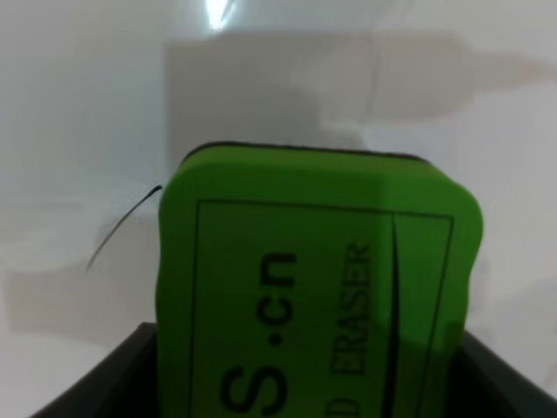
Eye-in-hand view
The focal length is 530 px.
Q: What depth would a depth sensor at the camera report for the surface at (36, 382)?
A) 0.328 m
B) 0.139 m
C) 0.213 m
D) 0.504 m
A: C) 0.213 m
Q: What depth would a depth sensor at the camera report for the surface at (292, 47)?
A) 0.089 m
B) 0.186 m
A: B) 0.186 m
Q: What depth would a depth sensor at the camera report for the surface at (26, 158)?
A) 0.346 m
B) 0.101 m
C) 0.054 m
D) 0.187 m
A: D) 0.187 m
